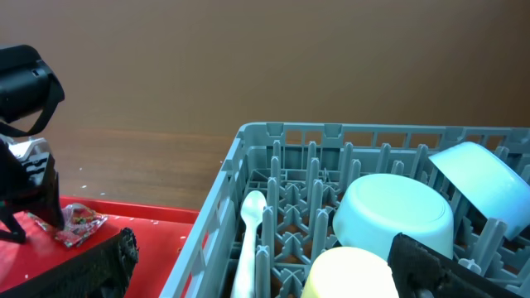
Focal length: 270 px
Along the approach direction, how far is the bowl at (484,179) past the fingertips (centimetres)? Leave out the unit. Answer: 17
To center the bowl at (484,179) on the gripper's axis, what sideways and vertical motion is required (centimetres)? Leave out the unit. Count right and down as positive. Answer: 23, 7
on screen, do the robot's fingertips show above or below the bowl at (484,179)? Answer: below
